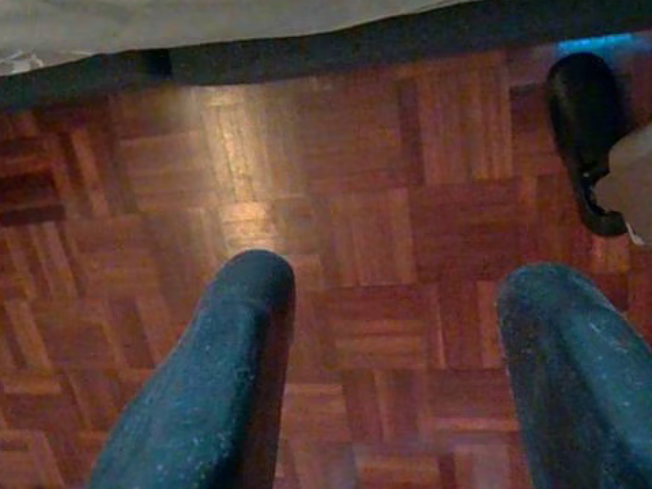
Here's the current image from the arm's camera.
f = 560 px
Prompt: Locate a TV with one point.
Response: not found

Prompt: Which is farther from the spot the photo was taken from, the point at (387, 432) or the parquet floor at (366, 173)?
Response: the point at (387, 432)

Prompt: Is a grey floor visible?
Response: no

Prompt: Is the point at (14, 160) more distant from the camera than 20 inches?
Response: yes

